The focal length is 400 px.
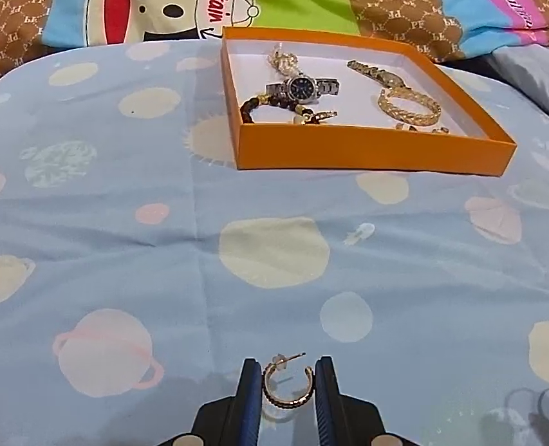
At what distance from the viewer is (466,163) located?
0.260 metres

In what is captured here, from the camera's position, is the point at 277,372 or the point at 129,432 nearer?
the point at 129,432

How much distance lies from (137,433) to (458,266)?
17.9cm

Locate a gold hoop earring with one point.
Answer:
(284, 388)

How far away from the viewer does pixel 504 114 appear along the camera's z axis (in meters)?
0.370

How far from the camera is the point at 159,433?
128 mm

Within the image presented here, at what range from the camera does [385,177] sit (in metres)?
0.247

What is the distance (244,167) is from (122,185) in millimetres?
74

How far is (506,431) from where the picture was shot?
13.4 cm

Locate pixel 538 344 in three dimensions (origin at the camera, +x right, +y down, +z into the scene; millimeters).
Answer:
(139, 60, 167)

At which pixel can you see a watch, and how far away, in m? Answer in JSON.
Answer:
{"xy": [305, 86], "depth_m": 0.307}

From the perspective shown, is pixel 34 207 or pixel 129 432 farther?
pixel 34 207

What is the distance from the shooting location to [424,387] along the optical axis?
14.9 cm

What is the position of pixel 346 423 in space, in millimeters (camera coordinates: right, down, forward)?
(17, 46, 83)

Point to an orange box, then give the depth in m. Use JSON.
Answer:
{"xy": [369, 150], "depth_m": 0.242}

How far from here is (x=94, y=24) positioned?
0.402m

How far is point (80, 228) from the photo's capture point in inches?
7.68

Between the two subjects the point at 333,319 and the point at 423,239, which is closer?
the point at 333,319

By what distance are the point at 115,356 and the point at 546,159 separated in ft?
1.262

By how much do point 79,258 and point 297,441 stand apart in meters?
0.134
